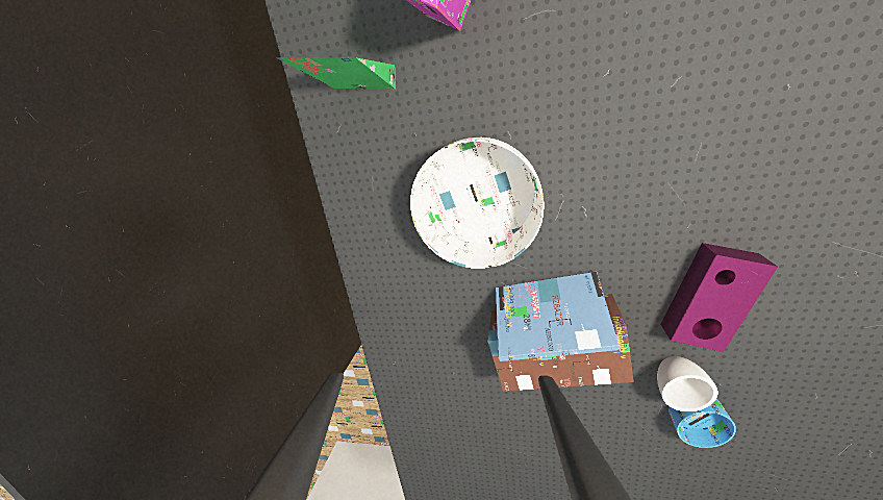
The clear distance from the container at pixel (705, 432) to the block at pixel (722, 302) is 7 centimetres.
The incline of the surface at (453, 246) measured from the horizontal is 81 degrees.
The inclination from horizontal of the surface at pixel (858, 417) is 0 degrees.
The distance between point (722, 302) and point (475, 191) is 24 centimetres.
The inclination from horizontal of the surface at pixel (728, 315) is 0 degrees.
